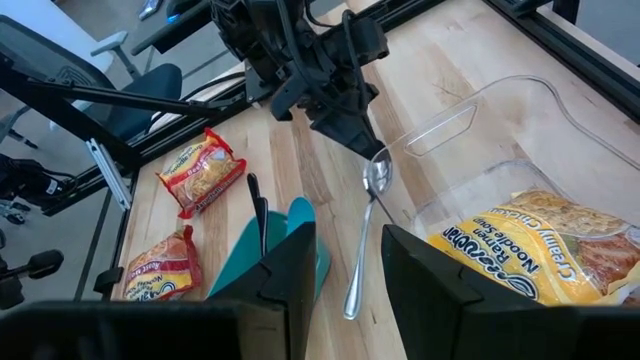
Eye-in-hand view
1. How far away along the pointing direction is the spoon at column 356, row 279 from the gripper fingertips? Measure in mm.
198
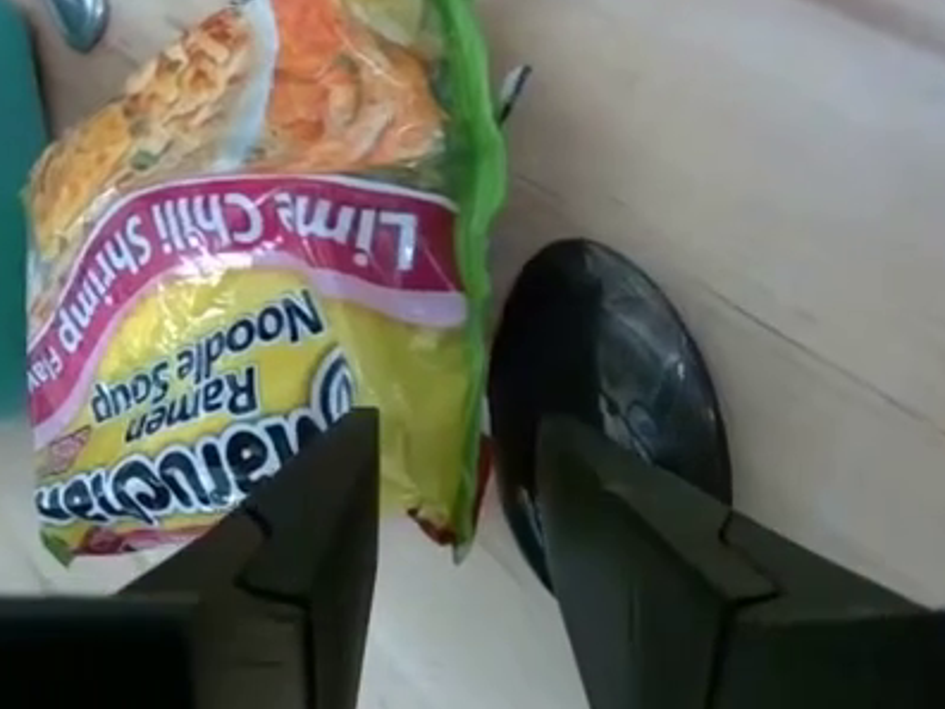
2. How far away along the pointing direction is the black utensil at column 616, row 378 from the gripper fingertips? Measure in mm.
30
